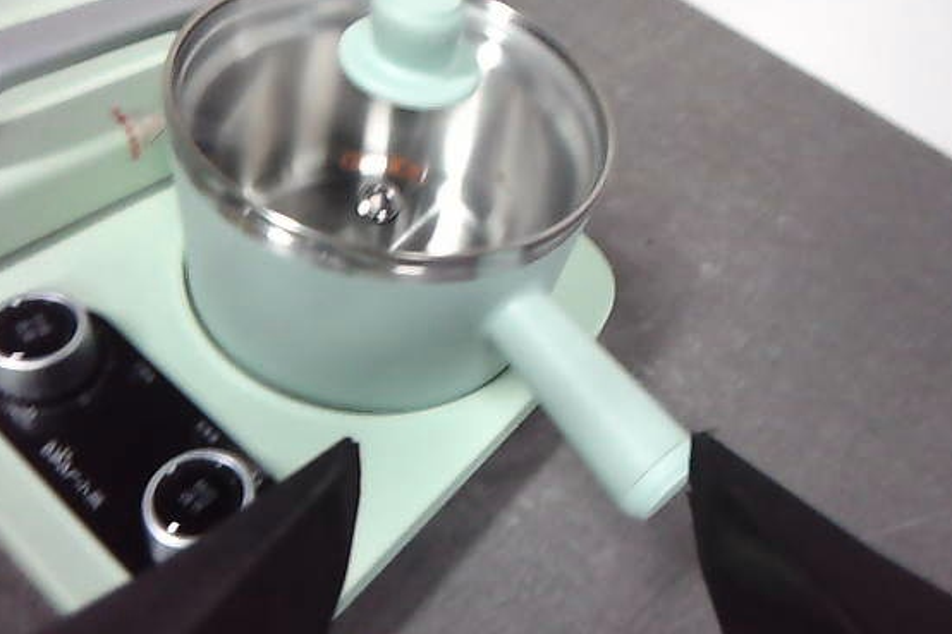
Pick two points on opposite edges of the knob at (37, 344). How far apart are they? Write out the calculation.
Actual span ~ 3.8 cm
Endpoints: (21, 294), (55, 397)
Span in pixels = sqrt((55 - 21)**2 + (397 - 294)**2) = 108 px
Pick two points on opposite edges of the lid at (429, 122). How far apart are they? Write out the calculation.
Actual span ~ 15.2 cm
Endpoints: (169, 122), (605, 122)
Span in pixels = 605 - 169 = 436 px
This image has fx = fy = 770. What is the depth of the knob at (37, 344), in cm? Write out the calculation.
Distance = focal length * actual span / span in pixels = 770 * 3.8 / 108 = 27.1 cm
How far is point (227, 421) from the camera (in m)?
0.281
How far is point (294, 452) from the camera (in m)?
0.279
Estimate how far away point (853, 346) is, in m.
0.466
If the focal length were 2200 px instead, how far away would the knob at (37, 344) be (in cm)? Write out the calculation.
Distance = focal length * actual span / span in pixels = 2200 * 3.8 / 108 = 77.4 cm
